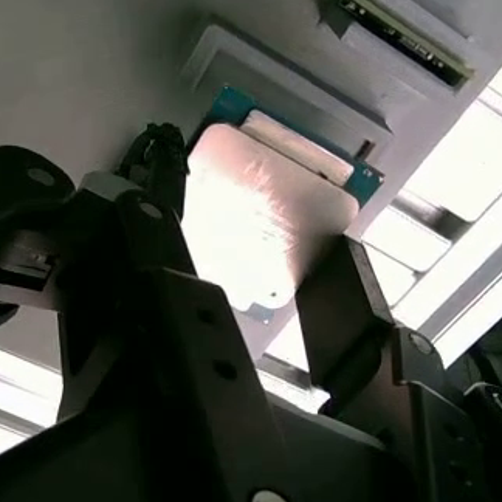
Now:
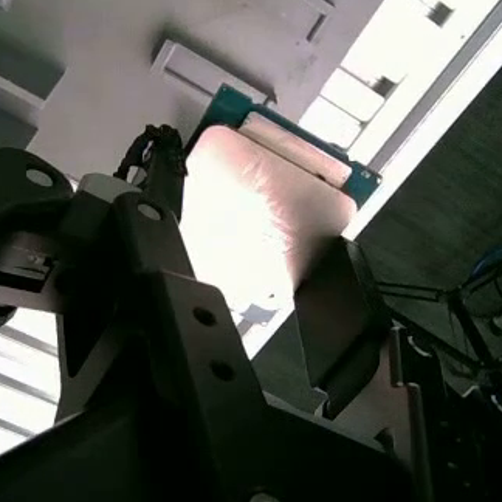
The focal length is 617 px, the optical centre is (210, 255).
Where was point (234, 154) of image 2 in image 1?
moved
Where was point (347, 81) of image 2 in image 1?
[398, 221]
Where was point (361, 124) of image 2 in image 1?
[415, 275]
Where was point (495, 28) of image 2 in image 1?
out of view
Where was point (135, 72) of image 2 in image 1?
hidden
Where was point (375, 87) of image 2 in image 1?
[438, 227]
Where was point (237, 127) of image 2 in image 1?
moved
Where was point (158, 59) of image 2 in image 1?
hidden
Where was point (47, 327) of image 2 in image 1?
out of view
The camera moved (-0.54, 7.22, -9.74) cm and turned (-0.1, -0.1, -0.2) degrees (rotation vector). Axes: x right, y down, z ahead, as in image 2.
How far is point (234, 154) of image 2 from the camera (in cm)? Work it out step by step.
Same point in image 1: it moved, so can't triangulate
Estimated depth ~ 14.0 cm
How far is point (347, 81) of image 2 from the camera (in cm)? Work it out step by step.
Same point in image 1: (398, 221)
Lens distortion: small
Without the rotation = (398, 221) rotated by (0.1, 0.1, 0.2) degrees = (399, 221)
Disparity in y = 221 - 81 = 140 px
Pixels from centre = 221 - 255 = -34 px
Depth = (focal length * move down - pixels from centre * move ahead) / disparity = (617 * 7.22 - (-34) * (-9.74)) / 140 = (4454.74 - 331.16) / 140 = 4123.58 / 140 = 29.5 cm
